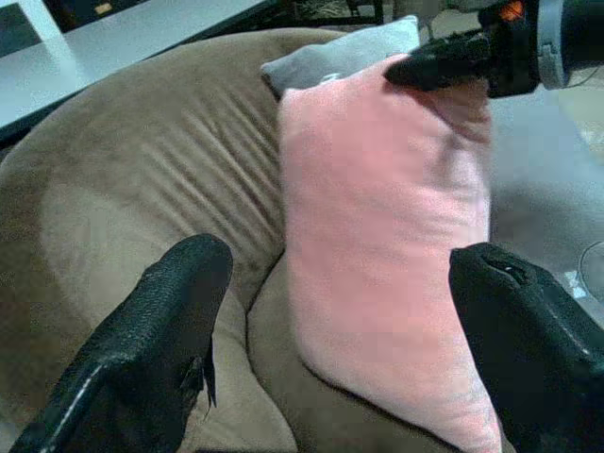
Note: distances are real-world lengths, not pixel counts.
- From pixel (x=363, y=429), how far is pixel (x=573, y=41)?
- 16.9 inches
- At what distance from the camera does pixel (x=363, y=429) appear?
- 18.0 inches
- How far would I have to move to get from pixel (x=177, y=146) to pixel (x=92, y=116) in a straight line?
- 4.5 inches
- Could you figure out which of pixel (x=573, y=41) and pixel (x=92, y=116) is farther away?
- pixel (x=92, y=116)
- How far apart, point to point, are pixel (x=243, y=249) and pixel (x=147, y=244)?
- 7.0 inches
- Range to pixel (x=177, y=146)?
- 22.1 inches
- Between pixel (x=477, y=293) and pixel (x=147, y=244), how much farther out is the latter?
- 14.7 inches
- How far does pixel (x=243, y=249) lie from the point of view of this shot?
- 24.1 inches
